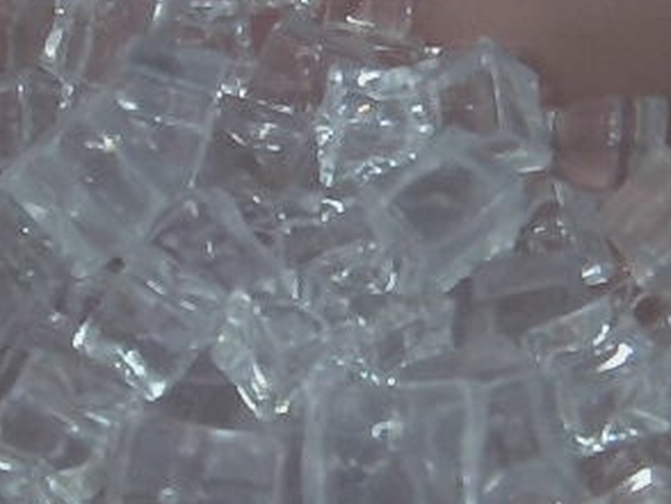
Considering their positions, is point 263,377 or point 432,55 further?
point 432,55

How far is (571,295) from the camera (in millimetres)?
201

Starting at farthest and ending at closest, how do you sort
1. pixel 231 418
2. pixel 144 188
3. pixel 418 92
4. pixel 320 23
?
pixel 320 23 > pixel 418 92 > pixel 144 188 > pixel 231 418

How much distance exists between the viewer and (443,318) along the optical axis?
189 mm

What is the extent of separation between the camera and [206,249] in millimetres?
189

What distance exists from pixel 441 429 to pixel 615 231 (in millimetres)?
69

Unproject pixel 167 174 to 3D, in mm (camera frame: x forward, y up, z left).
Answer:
(195, 14, 31)

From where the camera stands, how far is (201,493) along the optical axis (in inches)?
6.03

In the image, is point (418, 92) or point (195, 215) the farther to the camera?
point (418, 92)

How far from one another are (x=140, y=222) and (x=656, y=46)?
11.4 cm

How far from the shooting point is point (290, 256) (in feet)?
0.638

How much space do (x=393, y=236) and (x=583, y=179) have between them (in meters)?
0.048

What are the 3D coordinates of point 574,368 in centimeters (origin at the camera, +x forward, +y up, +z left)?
(18.4, -2.0, -4.0)

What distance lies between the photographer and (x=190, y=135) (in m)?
0.202

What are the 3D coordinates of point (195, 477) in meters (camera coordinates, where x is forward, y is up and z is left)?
(0.154, -0.033, 0.021)

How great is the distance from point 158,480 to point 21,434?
0.023 m

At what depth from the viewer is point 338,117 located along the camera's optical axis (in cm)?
21.3

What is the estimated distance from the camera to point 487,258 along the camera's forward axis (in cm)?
20.4

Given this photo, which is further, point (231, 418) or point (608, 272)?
point (608, 272)

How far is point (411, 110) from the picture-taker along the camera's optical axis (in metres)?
0.214

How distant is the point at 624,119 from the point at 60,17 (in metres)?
0.118

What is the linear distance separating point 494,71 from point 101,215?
8.6 cm

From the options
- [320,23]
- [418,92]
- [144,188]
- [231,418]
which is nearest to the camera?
[231,418]
